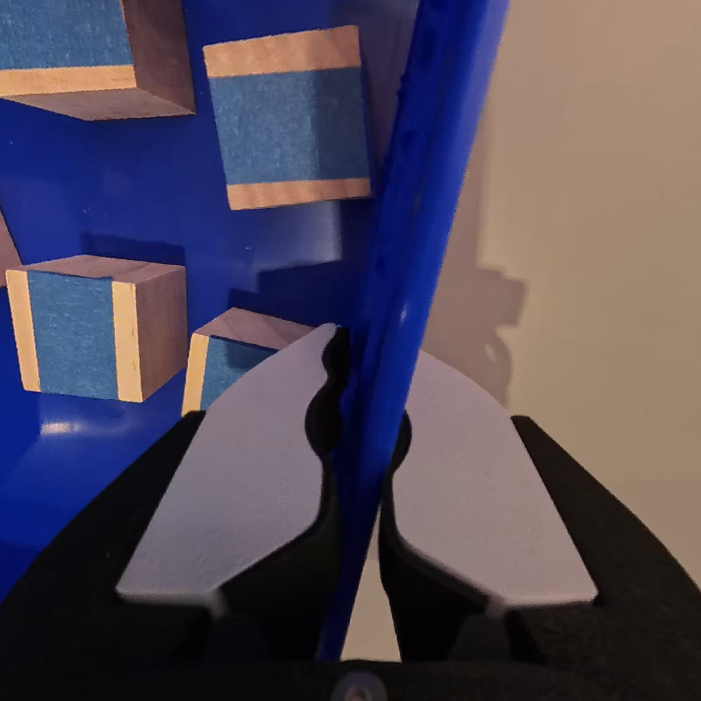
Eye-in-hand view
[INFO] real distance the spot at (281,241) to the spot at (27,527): 17.5cm
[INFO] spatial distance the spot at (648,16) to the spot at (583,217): 5.8cm
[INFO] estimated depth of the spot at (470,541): 6.8cm
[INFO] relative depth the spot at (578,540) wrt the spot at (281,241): -10.0cm
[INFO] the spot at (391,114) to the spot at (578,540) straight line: 13.2cm
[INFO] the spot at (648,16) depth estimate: 14.4cm
